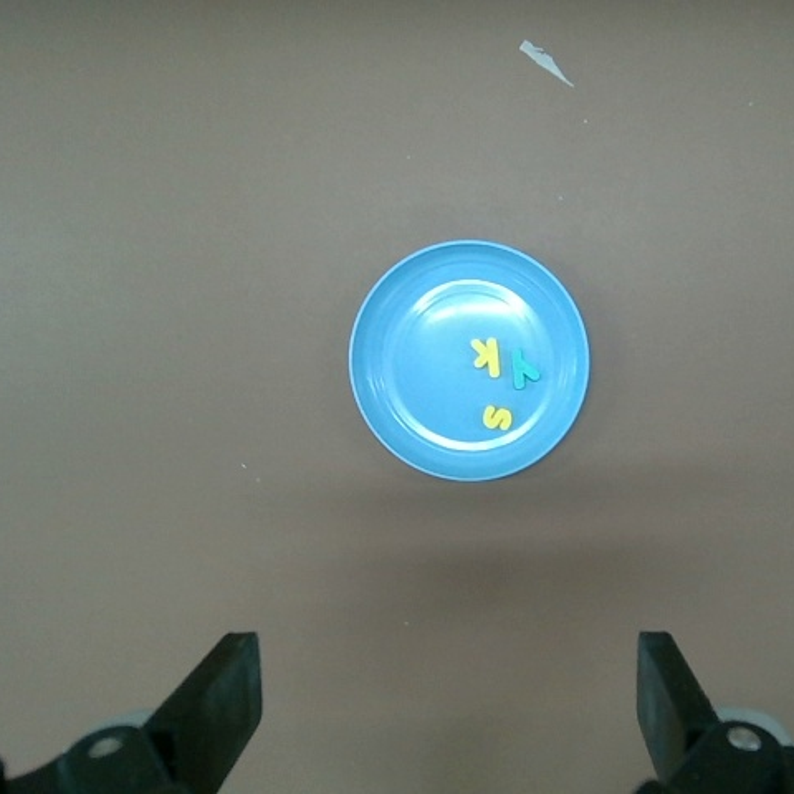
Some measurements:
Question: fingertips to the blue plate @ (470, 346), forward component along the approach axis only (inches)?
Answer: The blue plate @ (470, 346): 15.1 in.

